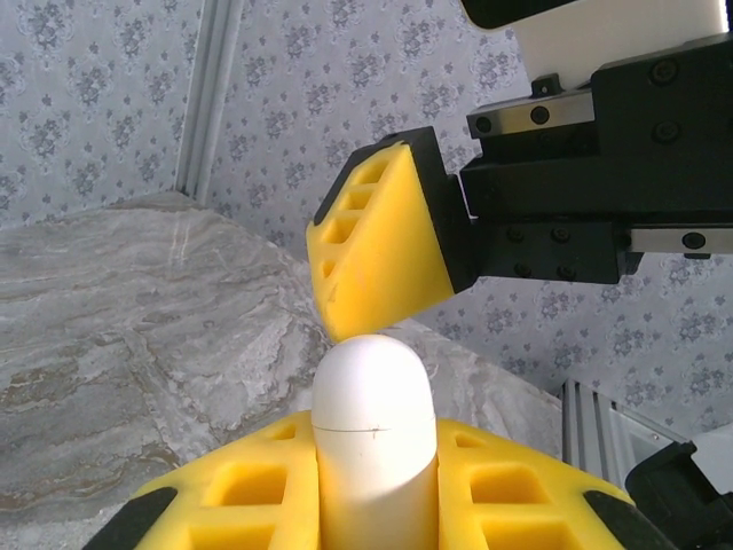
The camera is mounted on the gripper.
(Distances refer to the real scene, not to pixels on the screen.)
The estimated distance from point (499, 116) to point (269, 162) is 0.668 metres.
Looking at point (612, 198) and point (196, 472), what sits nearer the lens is point (196, 472).
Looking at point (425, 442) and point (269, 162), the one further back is point (269, 162).
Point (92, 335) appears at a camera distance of 0.446 metres.
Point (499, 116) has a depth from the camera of 0.150 metres.
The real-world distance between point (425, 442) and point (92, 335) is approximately 0.474 metres.
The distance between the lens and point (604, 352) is 0.672 metres.
